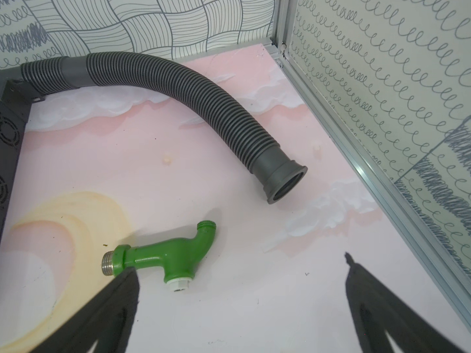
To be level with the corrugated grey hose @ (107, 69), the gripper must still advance 277 millimeters.
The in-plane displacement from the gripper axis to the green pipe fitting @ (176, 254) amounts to 61 millimeters left and 84 millimeters down.
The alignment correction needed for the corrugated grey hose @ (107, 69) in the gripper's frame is 199 millimeters left and 47 millimeters up.
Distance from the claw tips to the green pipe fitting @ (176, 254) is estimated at 132 millimeters.
